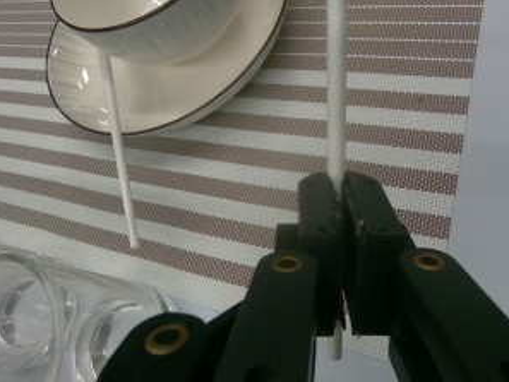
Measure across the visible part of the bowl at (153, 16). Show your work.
True size ≈ 9.7 cm
Edge pixels: (59, 17), (233, 17)
Size in pixels = 233 − 59 = 174 px
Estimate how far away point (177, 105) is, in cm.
24.5
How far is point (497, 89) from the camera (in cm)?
19.6
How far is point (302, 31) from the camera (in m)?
0.25
